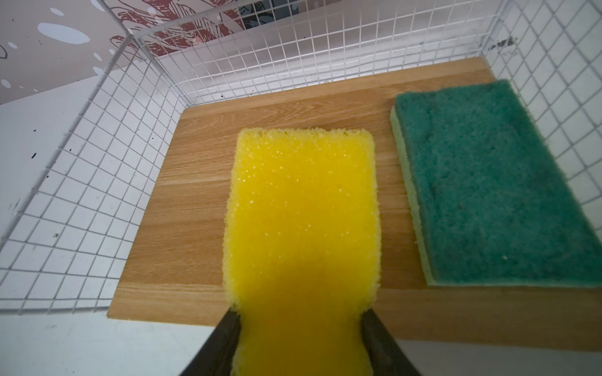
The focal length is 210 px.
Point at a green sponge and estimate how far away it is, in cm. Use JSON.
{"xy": [502, 227], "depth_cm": 10.1}
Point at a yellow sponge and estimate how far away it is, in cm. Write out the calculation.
Pixel: (302, 238)
Edges: (224, 252), (379, 253)
Size in pixels = sqrt((379 - 224)^2 + (253 - 252)^2) = 155 px
Physical size ≈ 6.5 cm
Depth = focal length * physical size / size in pixels = 210 * 6.5 / 155 = 8.8 cm
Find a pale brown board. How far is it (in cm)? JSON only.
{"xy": [170, 289], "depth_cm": 14.7}
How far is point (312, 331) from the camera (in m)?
0.08
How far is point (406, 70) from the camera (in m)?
0.19
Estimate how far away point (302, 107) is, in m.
0.19
